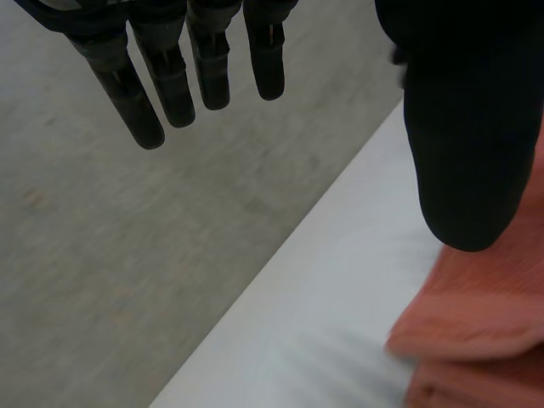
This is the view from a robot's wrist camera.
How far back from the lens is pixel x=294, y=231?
Looks like 75.9 cm.
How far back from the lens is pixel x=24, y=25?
Looks like 59.3 cm.
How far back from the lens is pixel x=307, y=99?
Looks like 81.0 cm.
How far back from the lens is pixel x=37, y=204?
Looks like 58.2 cm.
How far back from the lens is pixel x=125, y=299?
Looks like 62.6 cm.
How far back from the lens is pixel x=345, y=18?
Looks like 87.1 cm.
